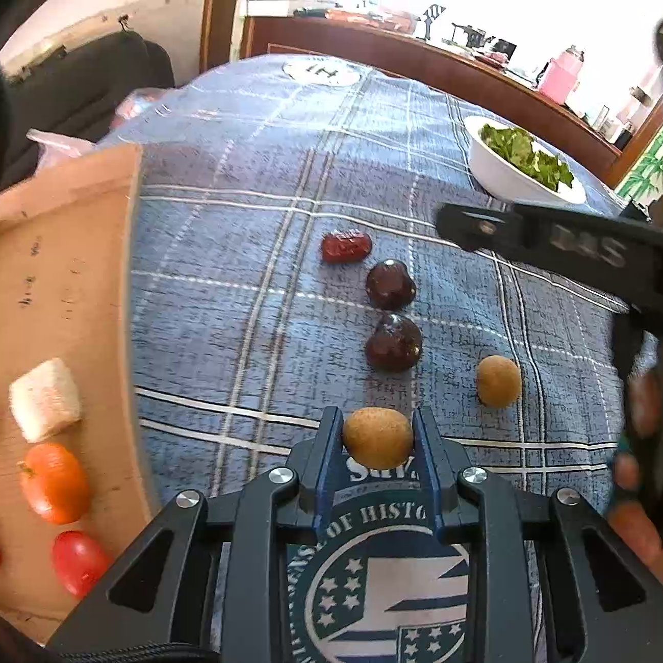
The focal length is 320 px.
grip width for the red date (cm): 2
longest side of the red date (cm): 3
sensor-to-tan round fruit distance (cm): 11
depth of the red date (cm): 18
